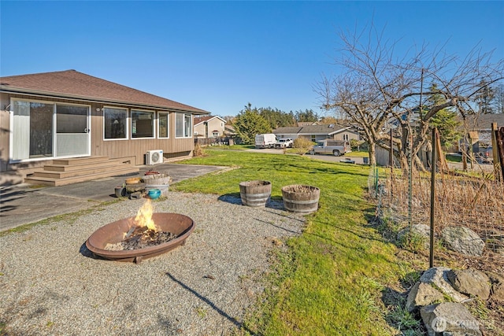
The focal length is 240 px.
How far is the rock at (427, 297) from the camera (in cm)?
230.5
